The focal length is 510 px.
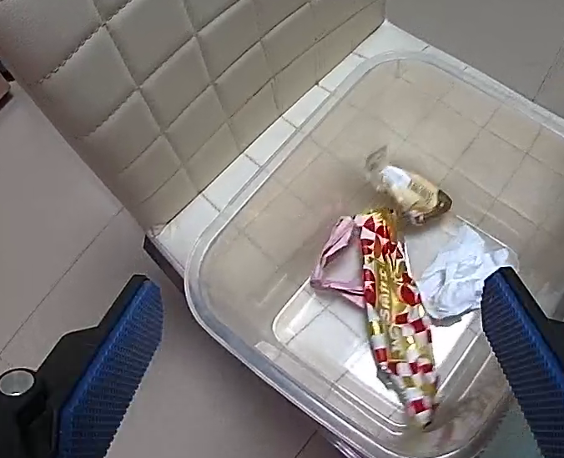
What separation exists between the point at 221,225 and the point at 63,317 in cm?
79.2

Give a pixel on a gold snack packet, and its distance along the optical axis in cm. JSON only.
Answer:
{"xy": [410, 193], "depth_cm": 47.0}

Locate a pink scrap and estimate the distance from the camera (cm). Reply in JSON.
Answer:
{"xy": [335, 260], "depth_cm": 46.6}

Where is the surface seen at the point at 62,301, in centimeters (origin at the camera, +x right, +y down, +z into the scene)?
(-45.9, 16.5, 100.3)

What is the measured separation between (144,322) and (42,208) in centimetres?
111.0

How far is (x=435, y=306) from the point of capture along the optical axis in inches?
17.28

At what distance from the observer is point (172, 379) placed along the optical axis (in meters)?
0.897

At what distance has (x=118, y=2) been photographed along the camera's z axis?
30.2cm

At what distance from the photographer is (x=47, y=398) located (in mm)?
78

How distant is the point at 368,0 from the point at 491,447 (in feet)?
1.601

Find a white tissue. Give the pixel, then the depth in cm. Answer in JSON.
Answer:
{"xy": [456, 277], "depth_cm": 44.1}

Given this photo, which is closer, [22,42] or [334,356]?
[22,42]

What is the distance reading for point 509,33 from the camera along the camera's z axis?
112.4cm

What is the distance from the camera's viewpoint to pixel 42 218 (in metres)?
1.079

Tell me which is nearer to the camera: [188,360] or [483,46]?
[188,360]

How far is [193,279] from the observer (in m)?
0.330

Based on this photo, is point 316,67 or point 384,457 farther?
point 316,67

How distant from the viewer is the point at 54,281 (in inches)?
40.15

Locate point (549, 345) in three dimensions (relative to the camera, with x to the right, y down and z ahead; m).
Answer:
(0.048, 0.023, 0.084)

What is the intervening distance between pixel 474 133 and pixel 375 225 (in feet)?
0.403
